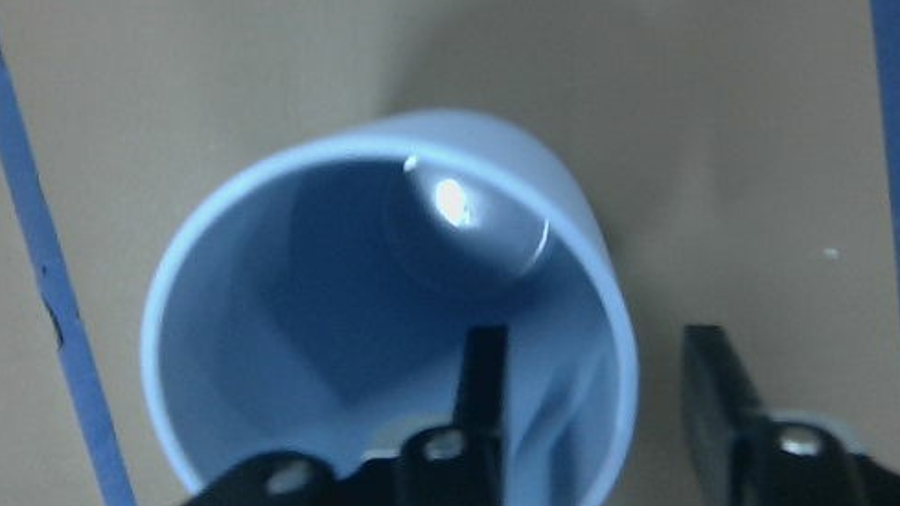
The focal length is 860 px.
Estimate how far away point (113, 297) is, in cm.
24.5
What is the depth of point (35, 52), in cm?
23.1
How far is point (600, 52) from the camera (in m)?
0.22
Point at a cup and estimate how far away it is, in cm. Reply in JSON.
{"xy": [315, 299], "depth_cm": 19.6}
